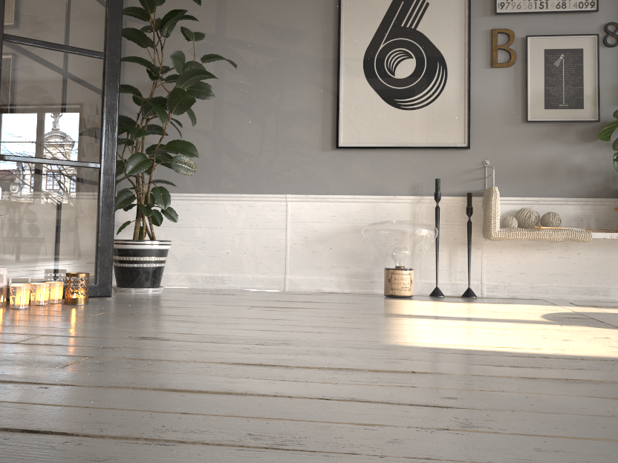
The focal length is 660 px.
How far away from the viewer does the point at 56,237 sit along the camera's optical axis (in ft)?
10.1

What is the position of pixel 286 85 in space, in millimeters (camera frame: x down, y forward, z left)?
(-928, 4133, 144)

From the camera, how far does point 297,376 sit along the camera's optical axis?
1.53m

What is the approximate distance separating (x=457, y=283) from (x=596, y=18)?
1.79 m

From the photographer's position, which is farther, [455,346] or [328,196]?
[328,196]

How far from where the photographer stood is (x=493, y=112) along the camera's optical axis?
13.1 ft

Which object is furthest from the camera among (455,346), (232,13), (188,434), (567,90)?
(232,13)

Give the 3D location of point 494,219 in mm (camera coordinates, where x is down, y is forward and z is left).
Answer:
(-70, 3670, -1025)

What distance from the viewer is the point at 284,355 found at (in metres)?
1.77

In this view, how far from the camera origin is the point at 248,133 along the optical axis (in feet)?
13.6

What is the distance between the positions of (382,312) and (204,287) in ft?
5.12

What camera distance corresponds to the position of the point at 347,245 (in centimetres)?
407

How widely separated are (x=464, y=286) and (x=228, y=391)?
2848 millimetres

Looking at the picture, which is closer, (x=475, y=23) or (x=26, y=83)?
(x=26, y=83)

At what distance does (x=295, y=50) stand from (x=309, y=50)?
0.09 meters

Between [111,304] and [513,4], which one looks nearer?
[111,304]

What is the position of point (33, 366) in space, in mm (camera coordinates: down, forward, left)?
(321, 1567, 657)

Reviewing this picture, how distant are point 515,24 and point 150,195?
2441mm

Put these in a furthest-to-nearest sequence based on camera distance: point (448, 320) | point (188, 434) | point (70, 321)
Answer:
point (448, 320), point (70, 321), point (188, 434)

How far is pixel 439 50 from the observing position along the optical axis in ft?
13.1

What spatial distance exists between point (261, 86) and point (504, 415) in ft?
10.7

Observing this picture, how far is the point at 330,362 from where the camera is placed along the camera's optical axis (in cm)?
169

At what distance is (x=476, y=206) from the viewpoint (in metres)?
3.98
